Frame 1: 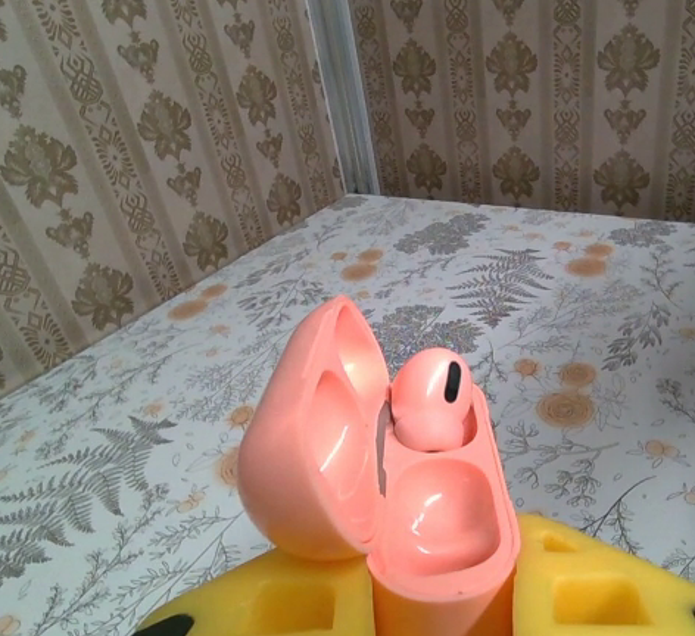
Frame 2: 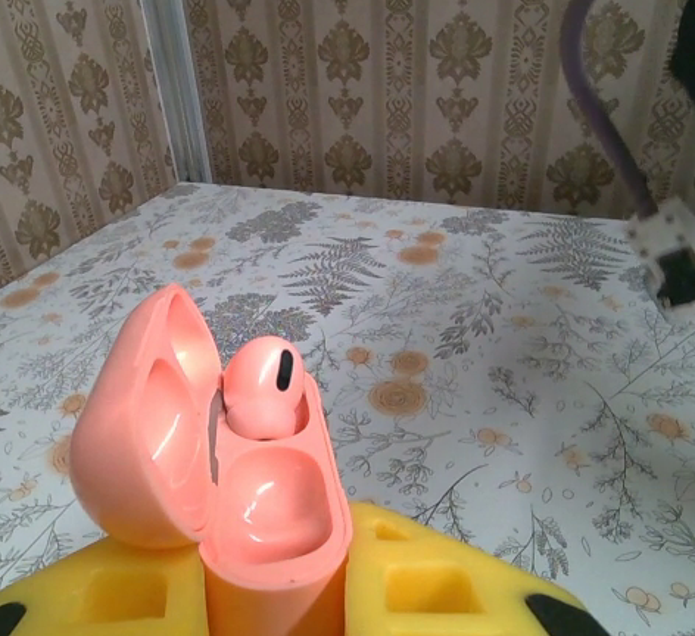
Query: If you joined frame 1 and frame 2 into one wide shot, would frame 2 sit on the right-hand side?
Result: yes
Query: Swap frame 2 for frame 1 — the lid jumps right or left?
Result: right
